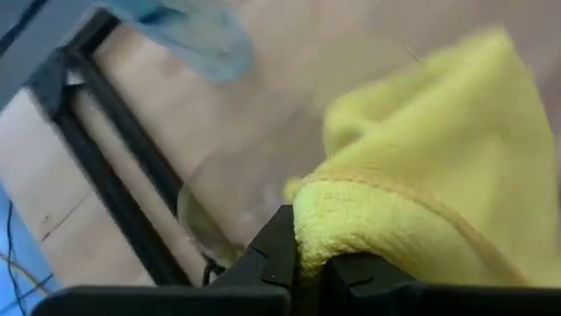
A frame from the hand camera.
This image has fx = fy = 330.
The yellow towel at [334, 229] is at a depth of 76 millimetres.
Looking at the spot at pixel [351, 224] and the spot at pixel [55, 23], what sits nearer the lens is the spot at pixel [351, 224].
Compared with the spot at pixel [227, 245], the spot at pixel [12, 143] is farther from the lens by 82 millimetres.
